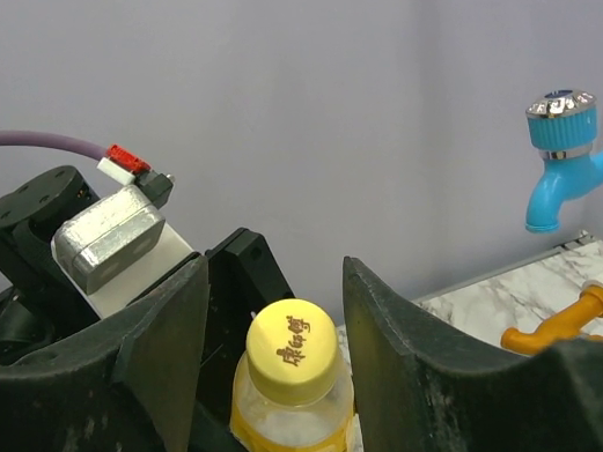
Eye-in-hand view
camera proximity pixel column 71, row 23 vs pixel column 245, row 446 ... pixel column 245, row 446
pixel column 164, row 42 depth from viewpoint ... 0.51 metres
pixel column 38, row 34 distance from lens ... 0.47 metres
pixel column 28, row 261/pixel column 272, row 22 closer to camera ... pixel column 28, row 261
